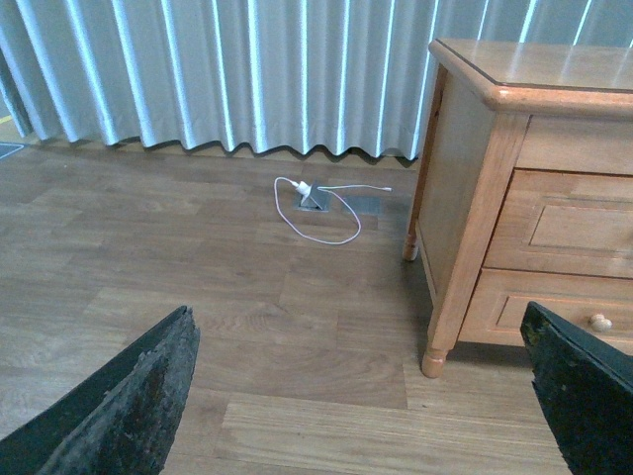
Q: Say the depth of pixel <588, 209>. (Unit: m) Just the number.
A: 0.48
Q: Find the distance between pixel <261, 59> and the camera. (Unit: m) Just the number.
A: 1.36
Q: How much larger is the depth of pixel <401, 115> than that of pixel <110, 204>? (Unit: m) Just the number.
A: 0.24
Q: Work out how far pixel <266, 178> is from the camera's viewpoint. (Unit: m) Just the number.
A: 1.40
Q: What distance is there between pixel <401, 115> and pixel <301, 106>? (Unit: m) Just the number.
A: 0.37
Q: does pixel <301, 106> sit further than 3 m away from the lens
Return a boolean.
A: False
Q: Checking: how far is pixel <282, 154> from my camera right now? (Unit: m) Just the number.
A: 1.59
